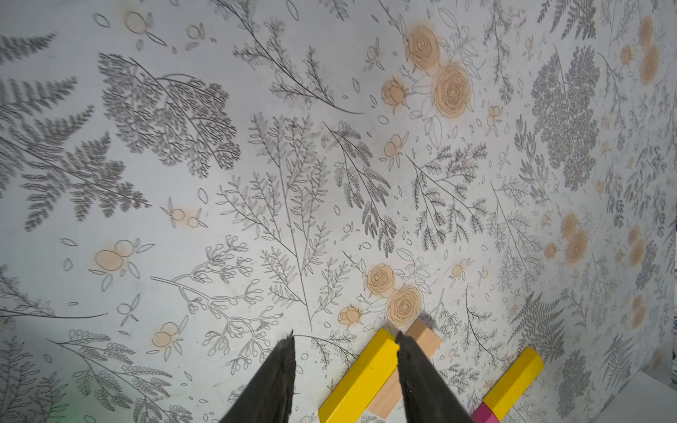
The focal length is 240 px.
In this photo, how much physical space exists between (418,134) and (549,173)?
18.0 centimetres

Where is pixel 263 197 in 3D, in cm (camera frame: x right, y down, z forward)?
(-5.3, -0.9, 16.3)

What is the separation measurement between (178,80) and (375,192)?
14.3 cm

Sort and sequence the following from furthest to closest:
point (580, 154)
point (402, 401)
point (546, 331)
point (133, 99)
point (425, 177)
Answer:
point (546, 331) > point (580, 154) > point (425, 177) > point (133, 99) > point (402, 401)

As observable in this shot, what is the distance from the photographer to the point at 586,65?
0.816 ft

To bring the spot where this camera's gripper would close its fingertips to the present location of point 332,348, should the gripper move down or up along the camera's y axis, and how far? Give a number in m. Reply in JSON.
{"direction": "down", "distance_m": 0.060}

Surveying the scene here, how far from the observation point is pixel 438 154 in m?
0.21

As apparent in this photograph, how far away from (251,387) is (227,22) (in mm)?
168

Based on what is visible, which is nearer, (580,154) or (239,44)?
(239,44)

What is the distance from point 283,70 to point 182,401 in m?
0.23

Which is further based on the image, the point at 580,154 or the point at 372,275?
the point at 580,154

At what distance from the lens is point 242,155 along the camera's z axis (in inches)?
6.00

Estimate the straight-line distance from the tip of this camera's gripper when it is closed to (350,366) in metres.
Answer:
0.15

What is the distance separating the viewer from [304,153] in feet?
0.55

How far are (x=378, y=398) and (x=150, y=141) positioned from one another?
26.0 cm

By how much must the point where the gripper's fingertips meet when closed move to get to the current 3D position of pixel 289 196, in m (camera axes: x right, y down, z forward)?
(-0.037, -0.061, 0.073)

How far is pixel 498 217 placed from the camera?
248 mm

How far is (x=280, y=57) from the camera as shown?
0.489 feet

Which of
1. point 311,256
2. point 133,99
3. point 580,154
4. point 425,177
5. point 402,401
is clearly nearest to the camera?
point 402,401

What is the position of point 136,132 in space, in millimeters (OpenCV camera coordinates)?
(-114, -42, 132)

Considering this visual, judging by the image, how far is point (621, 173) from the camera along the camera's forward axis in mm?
314

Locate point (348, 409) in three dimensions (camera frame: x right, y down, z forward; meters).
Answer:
(0.006, 0.162, 0.210)

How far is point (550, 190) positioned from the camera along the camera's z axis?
10.62 inches

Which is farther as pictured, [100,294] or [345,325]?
[345,325]

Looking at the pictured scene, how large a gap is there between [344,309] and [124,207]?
16.5 centimetres

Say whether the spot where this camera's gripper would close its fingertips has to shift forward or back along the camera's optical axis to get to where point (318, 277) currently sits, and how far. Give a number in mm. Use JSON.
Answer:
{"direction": "forward", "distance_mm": 94}

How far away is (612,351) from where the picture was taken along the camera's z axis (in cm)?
42.1
